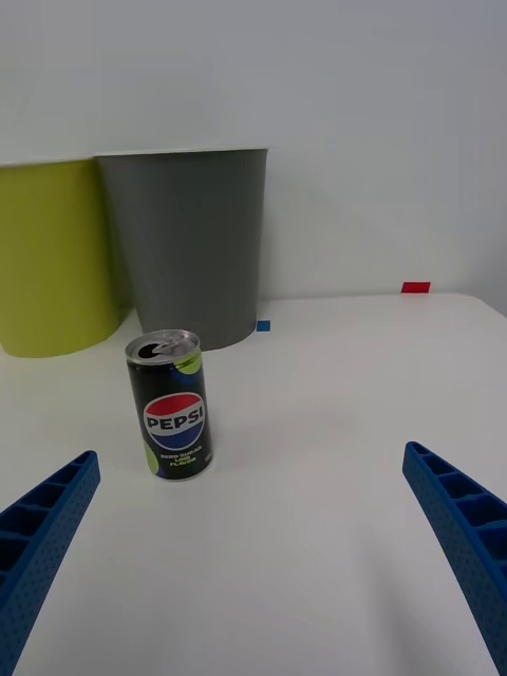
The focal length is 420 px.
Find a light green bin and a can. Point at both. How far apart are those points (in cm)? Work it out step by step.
Light green bin: at (52, 260), depth ≈ 47.7 cm
Can: at (170, 404), depth ≈ 28.3 cm
Gap across the image ≈ 22.1 cm
Depth gap = 47.7 - 28.3 = 19.4 cm
Total distance = √(gap across the image² + depth gap²) = √(22.1² + 19.4²) = 29.4 cm
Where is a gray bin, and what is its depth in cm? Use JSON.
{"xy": [190, 243], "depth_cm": 44.9}
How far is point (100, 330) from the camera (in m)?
0.556
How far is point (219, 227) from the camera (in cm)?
45.0
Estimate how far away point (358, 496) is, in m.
0.290
